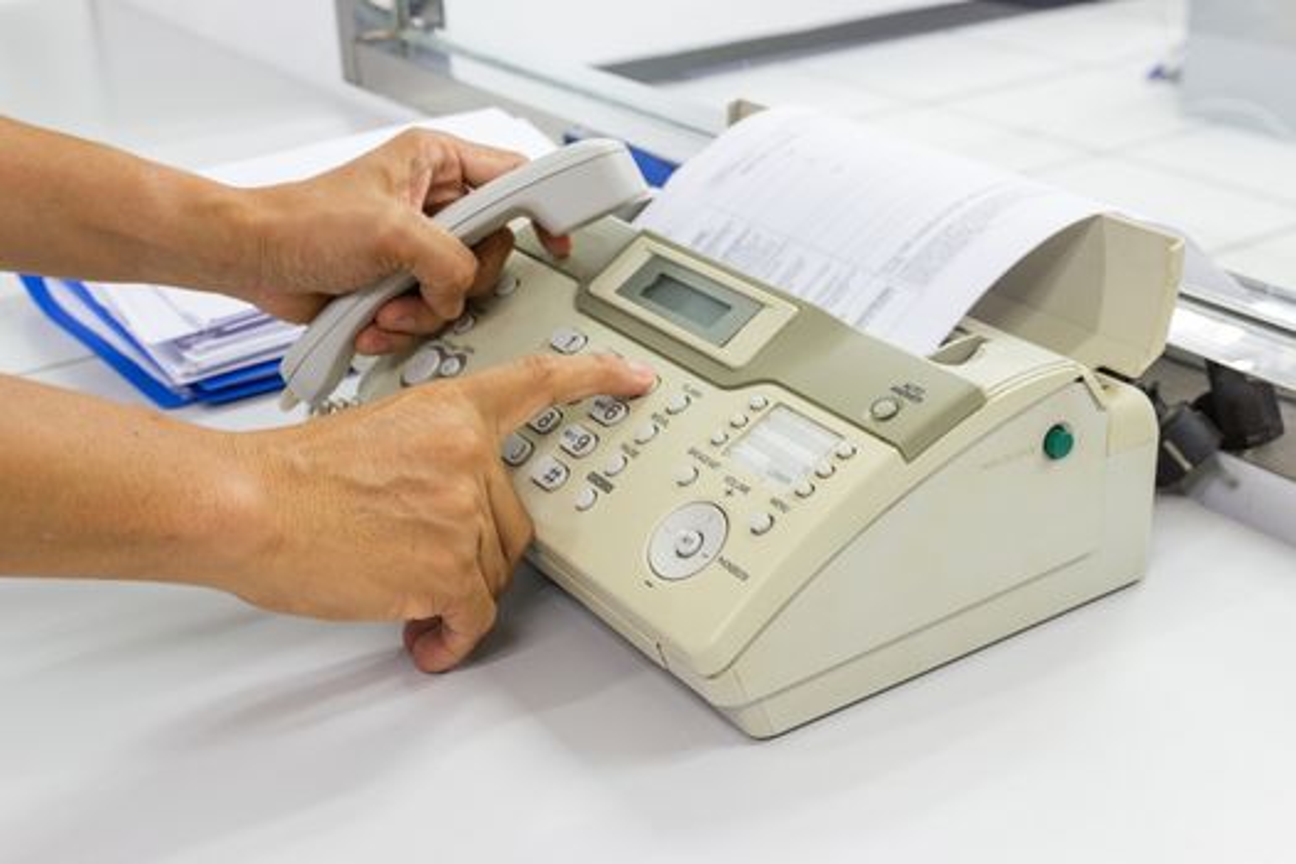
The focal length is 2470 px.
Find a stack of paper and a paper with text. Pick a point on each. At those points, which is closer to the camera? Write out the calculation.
Stack of paper: pixel (211, 322), depth ~ 128.5 cm
Paper with text: pixel (860, 218), depth ~ 108.7 cm
Comparison: 108.7 < 128.5
Closer: paper with text
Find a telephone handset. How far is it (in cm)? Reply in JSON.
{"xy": [472, 218], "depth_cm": 112.9}
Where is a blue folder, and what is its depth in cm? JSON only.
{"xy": [137, 359], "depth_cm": 130.3}
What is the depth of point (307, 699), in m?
1.020
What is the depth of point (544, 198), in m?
1.116
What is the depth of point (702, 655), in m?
0.944
